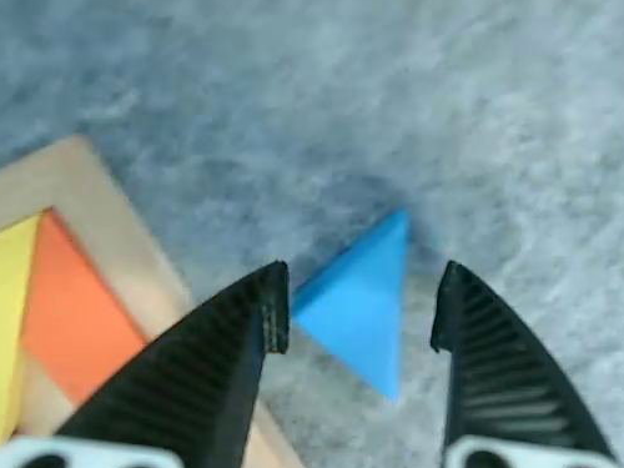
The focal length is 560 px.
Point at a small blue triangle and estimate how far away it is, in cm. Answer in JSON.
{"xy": [346, 306], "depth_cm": 12.1}
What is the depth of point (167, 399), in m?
0.08
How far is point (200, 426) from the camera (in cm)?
8.1
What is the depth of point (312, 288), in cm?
12.3
